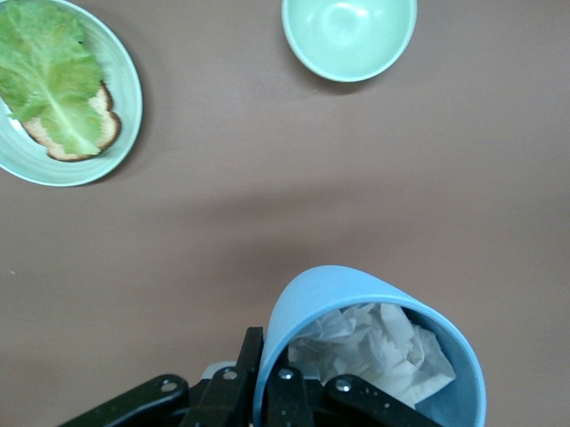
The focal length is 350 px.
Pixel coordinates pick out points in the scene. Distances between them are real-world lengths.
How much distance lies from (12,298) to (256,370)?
18.77 inches

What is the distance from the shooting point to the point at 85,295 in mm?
454

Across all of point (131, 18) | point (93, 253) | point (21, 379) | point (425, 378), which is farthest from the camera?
point (21, 379)

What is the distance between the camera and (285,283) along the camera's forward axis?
463 millimetres

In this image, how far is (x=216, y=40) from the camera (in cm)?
39.4

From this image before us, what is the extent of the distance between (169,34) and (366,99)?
24.0 centimetres

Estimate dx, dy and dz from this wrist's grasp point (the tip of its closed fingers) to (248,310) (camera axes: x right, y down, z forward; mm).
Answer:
(-44, 65, 305)

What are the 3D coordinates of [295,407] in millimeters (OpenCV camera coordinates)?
(2, 52, 93)

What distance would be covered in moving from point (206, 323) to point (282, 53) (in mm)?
359

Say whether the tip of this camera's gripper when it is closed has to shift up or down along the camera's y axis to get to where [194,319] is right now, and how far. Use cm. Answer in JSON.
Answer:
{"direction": "down", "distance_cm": 7.7}

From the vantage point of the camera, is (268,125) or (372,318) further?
(268,125)

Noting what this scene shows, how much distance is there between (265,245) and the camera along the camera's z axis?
45.1cm

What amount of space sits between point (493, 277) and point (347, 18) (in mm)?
389

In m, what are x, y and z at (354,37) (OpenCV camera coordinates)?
(0.075, -0.204, 0.389)

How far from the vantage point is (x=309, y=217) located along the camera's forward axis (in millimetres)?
445

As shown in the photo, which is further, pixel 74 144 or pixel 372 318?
pixel 74 144

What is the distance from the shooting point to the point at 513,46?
0.41 m

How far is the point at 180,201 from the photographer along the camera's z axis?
0.43 meters

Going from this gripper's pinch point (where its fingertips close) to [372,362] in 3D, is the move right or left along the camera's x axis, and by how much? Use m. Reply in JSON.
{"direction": "right", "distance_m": 0.046}

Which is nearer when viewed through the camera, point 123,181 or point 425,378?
point 425,378

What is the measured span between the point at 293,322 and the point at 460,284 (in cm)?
42.8

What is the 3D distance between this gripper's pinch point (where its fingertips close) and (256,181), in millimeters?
289

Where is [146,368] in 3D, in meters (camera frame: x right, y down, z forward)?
(-0.199, 0.213, 0.482)

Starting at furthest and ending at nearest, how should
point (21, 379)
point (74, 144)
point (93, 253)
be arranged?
point (21, 379), point (93, 253), point (74, 144)

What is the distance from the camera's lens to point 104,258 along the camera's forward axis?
444mm

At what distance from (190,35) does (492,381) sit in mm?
632

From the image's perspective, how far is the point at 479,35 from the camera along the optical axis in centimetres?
40.7
